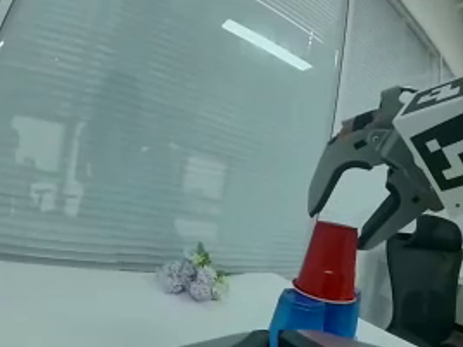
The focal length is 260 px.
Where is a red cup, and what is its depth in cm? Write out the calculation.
Pixel: (325, 278)
Opposite edges: (324, 299), (327, 221)
Span in pixels = sqrt((327 - 324)**2 + (299 - 221)**2) = 78 px
Physical span ~ 8.0 cm
Distance from the camera = focal length * physical span / span in pixels = 260 * 8.0 / 78 = 26.7 cm
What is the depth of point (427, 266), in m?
1.168
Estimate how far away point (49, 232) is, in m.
0.510
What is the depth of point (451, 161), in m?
0.166
